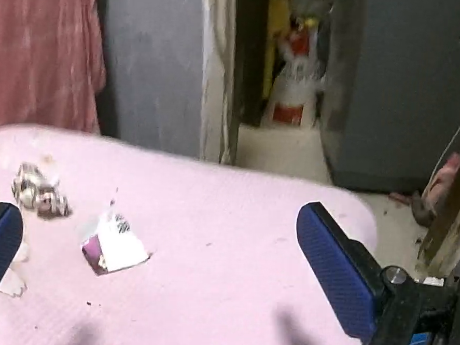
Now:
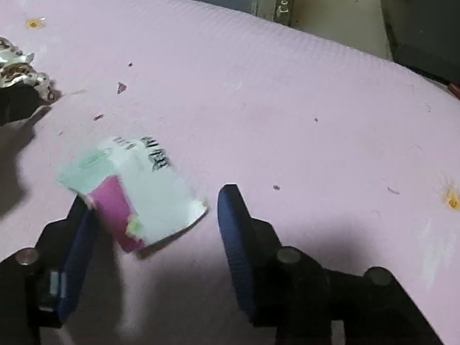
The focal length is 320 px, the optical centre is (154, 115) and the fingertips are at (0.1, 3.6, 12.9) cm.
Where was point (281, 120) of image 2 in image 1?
[209, 215]
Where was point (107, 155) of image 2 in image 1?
[95, 225]
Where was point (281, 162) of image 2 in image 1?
[210, 235]
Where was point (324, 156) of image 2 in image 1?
[235, 230]
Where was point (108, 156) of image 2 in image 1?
[95, 225]
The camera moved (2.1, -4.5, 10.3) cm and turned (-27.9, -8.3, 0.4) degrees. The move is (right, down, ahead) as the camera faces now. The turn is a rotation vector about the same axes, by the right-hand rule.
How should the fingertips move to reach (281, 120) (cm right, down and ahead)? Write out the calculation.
Same point in image 1: (209, 215)
Lens distortion: too large to triangulate
Depth ≈ 14.0 cm
Right of the camera ≈ 5.9 cm
Down from the camera ≈ 0.2 cm
Offset = (right, down, depth) − fingertips = (5.9, 0.2, 14.0) − (0.1, 3.6, 12.9) = (5.8, -3.4, 1.1) cm
Would closing now pinch that exact spot? no
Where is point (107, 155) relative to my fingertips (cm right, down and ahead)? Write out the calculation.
Same point in image 1: (95, 225)
Lens distortion: too large to triangulate
Depth ≈ 12.4 cm
Right of the camera = (x − centre x) × depth / focal length = (107 − 154) × 12.4 / 320 = -1.8 cm
Down from the camera = (y − centre y) × depth / focal length = (155 − 115) × 12.4 / 320 = 1.6 cm
Offset = (right, down, depth) − fingertips = (-1.8, 1.6, 12.4) − (0.1, 3.6, 12.9) = (-1.9, -2.0, -0.5) cm
Would closing now pinch that exact spot? no
